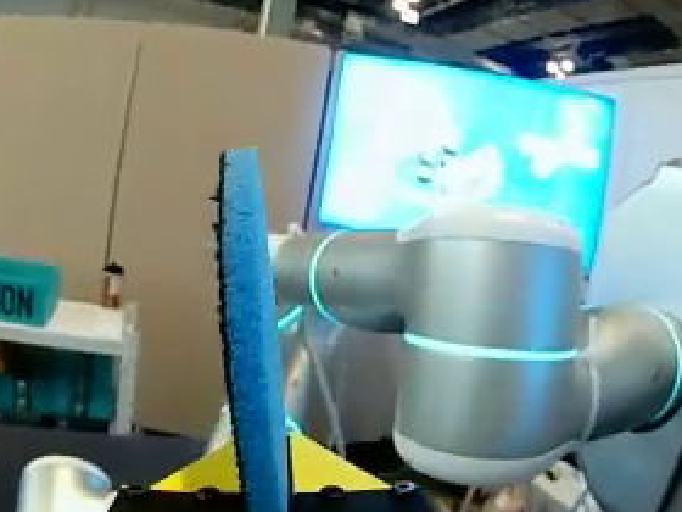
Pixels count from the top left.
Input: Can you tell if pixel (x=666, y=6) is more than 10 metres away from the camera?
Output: No.
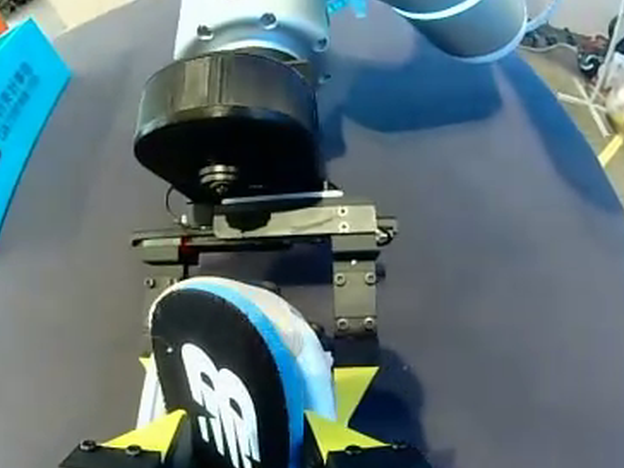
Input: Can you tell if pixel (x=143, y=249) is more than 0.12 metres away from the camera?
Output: Yes.
